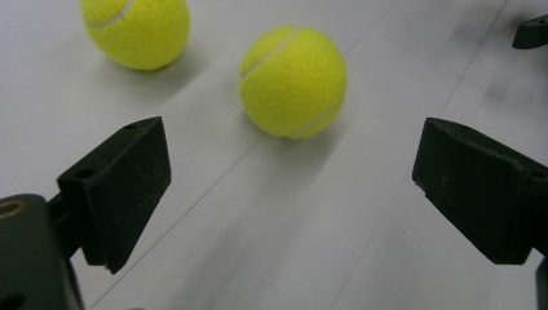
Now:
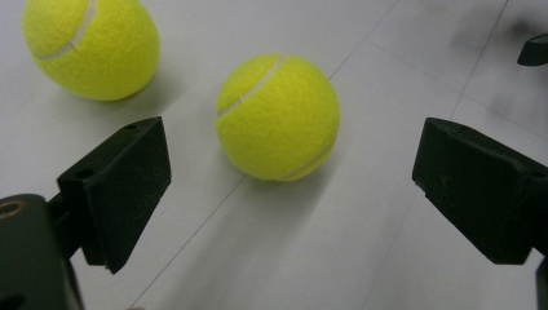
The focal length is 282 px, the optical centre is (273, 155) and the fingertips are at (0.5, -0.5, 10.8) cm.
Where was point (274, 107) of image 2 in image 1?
[292, 64]
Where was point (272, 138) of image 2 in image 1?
[288, 91]
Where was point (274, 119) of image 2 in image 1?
[291, 74]
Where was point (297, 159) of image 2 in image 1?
[310, 112]
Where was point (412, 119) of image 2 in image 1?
[414, 98]
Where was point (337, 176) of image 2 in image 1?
[345, 142]
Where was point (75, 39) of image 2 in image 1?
[125, 9]
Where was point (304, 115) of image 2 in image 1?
[316, 72]
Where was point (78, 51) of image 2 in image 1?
[126, 19]
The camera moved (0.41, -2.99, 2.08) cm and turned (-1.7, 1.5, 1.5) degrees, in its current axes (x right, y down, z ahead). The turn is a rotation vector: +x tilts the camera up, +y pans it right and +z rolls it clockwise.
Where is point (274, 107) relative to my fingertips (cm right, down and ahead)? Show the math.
Same point in image 1: (292, 64)
Lens distortion: small
With the camera's turn undone = (292, 64) rotated by (1.7, -1.5, -1.5) degrees = (282, 54)
Parallax in y = 54 - 107 = -53 px
Pixels from centre = 54 - 155 = -101 px
Depth = (focal length * move down - pixels from centre * move ahead) / parallax = (282 * (-2.99) - (-101) * 2.08) / (-53) = (-843.18 - (-210.08)) / (-53) = -633.1 / (-53) = 11.9 cm
Right of the camera = (x - centre x) * depth / focal length = (274 - 273) * 11.9 / 282 = 0.0 cm
Down from the camera = (y - centre y) * depth / focal length = (107 - 155) * 11.9 / 282 = -2.0 cm
From the fingertips = (right, down, depth) - fingertips = (0.0, -2.0, 11.9) - (0.5, -0.5, 10.8) = (-0.5, -1.5, 1.1) cm
Between the fingers? no
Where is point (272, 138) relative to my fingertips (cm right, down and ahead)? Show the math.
Same point in image 1: (288, 91)
Lens distortion: small
With the camera's turn undone = (288, 91) rotated by (1.7, -1.5, -1.5) degrees = (279, 82)
Parallax in y = 82 - 138 = -56 px
Pixels from centre = 82 - 155 = -73 px
Depth = (focal length * move down - pixels from centre * move ahead) / parallax = (282 * (-2.99) - (-73) * 2.08) / (-56) = (-843.18 - (-151.84)) / (-56) = -691.34 / (-56) = 12.3 cm
Right of the camera = (x - centre x) * depth / focal length = (272 - 273) * 12.3 / 282 = 0.0 cm
Down from the camera = (y - centre y) * depth / focal length = (138 - 155) * 12.3 / 282 = -0.7 cm
From the fingertips = (right, down, depth) - fingertips = (0.0, -0.7, 12.3) - (0.5, -0.5, 10.8) = (-0.5, -0.2, 1.5) cm
Between the fingers? no
